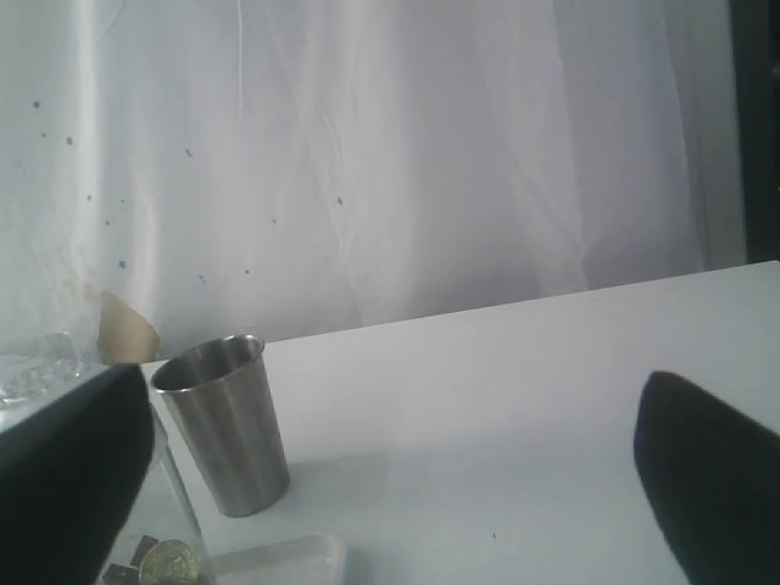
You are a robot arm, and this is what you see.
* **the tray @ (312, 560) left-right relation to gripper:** Left.
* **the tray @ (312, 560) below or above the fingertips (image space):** Below.
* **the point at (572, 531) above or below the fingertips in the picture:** Below.
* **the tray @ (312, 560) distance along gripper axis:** 22.5 centimeters.
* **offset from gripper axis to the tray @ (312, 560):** 5.2 centimeters left / 26.7 centimeters down.
